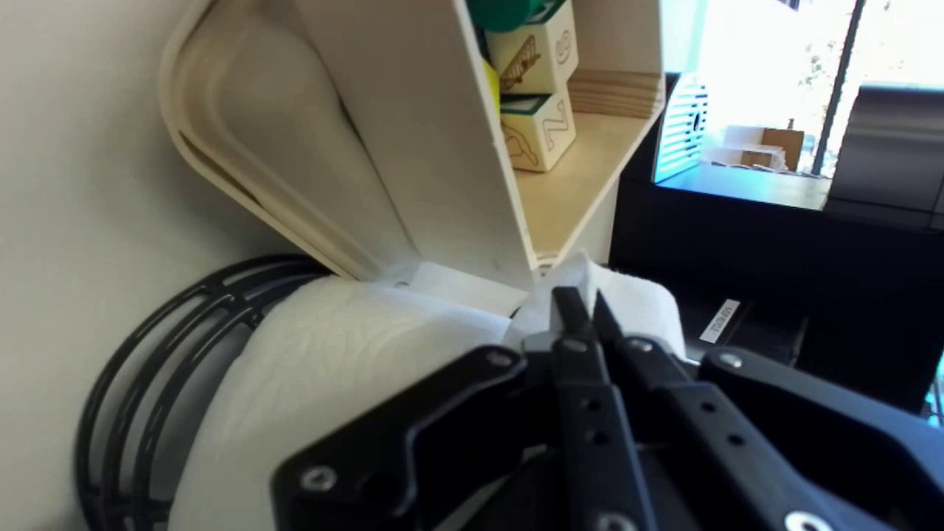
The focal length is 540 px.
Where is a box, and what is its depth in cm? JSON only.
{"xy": [532, 52], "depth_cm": 22.8}
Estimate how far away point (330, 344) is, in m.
0.213
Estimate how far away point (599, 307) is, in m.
0.151
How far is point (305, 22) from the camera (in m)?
0.169
